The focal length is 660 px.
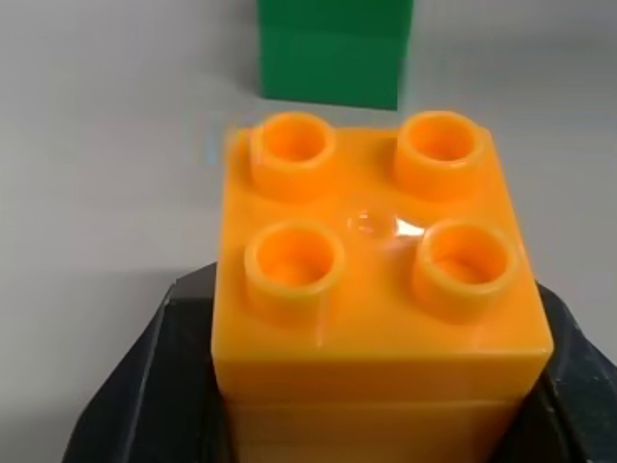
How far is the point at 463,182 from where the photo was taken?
75 millimetres

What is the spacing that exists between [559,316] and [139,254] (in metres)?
0.067

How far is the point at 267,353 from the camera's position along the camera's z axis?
2.46 inches

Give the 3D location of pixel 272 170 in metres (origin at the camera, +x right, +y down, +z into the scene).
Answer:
(-0.004, -0.007, 0.073)

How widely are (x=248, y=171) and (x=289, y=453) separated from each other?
3.4 centimetres

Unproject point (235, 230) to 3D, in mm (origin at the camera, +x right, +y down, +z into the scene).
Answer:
(-8, 0, 72)

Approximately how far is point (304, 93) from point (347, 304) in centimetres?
8.1

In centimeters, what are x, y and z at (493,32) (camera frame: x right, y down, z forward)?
(4.3, -4.6, 15.5)

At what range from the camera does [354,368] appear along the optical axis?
0.208ft

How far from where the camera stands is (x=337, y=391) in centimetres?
6.7

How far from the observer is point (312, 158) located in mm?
74

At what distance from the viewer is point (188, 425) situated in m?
0.062

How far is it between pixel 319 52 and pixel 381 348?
0.271ft

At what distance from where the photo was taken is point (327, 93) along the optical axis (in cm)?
13.8

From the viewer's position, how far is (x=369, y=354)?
6.3cm

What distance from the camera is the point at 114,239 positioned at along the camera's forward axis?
11.4 centimetres

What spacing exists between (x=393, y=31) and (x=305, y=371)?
8.2 centimetres

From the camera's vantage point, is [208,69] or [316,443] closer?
[316,443]

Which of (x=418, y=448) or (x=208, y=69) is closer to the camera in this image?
(x=418, y=448)

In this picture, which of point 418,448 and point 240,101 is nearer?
point 418,448
